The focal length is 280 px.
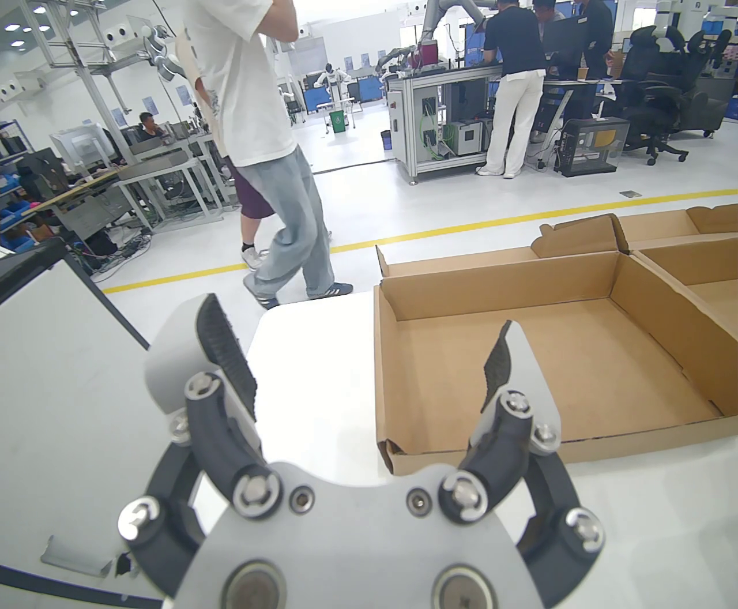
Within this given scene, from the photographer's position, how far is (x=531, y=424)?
74 mm

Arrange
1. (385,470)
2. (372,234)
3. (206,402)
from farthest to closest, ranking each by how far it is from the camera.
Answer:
1. (372,234)
2. (385,470)
3. (206,402)

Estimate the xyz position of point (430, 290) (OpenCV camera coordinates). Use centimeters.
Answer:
(9.7, -2.4, 37.7)

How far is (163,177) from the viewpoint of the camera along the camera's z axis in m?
3.48

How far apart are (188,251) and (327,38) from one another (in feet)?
15.83

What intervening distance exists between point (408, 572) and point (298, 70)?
23.584 ft

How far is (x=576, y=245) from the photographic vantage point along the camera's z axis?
41.4 cm

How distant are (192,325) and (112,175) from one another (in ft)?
13.96

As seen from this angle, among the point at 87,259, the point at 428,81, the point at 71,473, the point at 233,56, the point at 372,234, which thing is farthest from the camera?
the point at 87,259

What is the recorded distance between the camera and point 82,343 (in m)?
0.40

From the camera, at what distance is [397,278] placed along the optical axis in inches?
14.77

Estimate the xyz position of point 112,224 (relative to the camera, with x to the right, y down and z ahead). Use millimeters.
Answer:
(-3675, -1242, 3891)

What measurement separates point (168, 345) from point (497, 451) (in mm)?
98

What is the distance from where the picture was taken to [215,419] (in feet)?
0.23

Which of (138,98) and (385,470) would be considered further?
(138,98)

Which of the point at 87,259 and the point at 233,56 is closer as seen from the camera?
the point at 233,56

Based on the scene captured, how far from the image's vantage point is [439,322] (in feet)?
1.25

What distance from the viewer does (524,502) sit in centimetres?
21.4

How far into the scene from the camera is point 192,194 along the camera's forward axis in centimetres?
353.4

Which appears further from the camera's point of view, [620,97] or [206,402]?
[620,97]

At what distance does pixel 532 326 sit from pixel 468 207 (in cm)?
221.6

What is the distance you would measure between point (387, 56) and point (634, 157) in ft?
10.09

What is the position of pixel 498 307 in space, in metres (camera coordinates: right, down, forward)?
(0.191, -0.002, 0.377)
